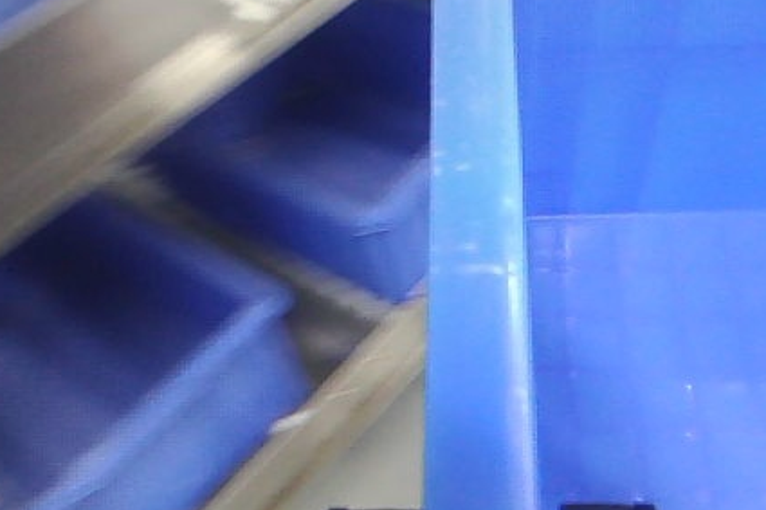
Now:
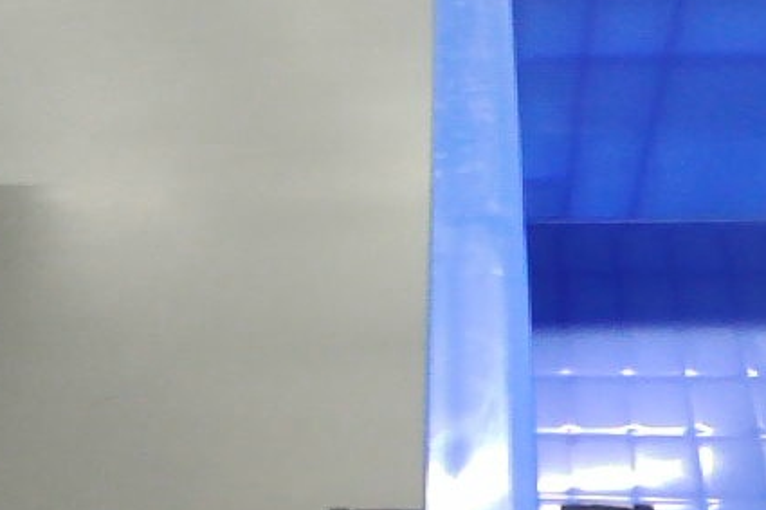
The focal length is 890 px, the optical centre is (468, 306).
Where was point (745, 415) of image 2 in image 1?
[746, 407]
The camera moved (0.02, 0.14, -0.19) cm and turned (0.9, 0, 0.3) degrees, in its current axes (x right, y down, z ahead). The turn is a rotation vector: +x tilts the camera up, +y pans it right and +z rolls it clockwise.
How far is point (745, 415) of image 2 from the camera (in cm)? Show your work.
Match in image 1: (746, 407)
Lens distortion: small
With the camera's turn undone = (746, 407) rotated by (-0.9, 0, -0.3) degrees = (747, 420)
Disparity in y = 420 - 415 = 5 px, too small to triangulate
Depth by eye ≈ 30.5 cm
